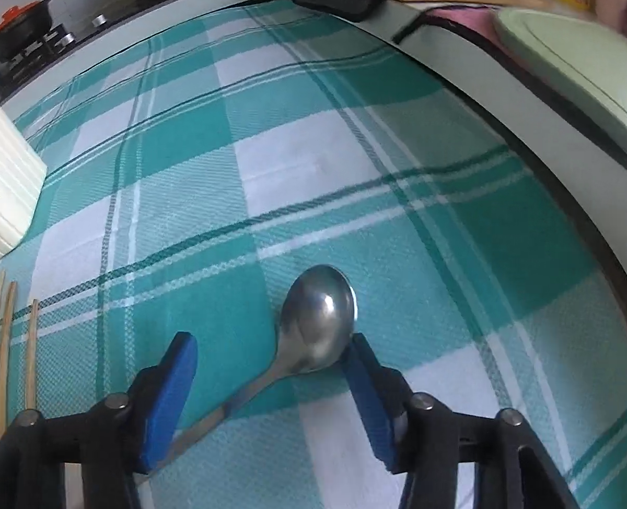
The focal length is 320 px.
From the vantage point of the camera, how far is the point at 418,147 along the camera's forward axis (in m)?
0.186

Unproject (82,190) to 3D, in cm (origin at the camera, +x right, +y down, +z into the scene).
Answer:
(-19.1, -5.5, 21.5)

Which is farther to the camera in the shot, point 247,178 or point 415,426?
point 247,178

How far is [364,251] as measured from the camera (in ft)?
0.495

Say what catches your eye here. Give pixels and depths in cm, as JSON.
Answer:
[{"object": "spoon", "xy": [316, 315], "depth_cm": 11.3}, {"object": "checked table", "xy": [326, 143], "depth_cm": 19.6}]

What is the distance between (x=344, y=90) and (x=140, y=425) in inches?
9.85

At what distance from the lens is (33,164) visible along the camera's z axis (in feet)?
0.735

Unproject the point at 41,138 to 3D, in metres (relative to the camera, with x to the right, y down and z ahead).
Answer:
(-0.377, -0.168, 0.310)

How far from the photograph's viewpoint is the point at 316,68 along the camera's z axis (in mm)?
257

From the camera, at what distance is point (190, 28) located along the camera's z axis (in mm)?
415

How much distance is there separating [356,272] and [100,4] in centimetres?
122.6

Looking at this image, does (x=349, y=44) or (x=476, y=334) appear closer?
(x=476, y=334)

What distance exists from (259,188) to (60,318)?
5.94 inches

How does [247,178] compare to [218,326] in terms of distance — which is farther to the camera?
[247,178]

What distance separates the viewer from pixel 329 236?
15.8 centimetres

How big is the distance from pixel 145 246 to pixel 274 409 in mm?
121

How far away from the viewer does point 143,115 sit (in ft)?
0.871

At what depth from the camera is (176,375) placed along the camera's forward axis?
8.6 centimetres
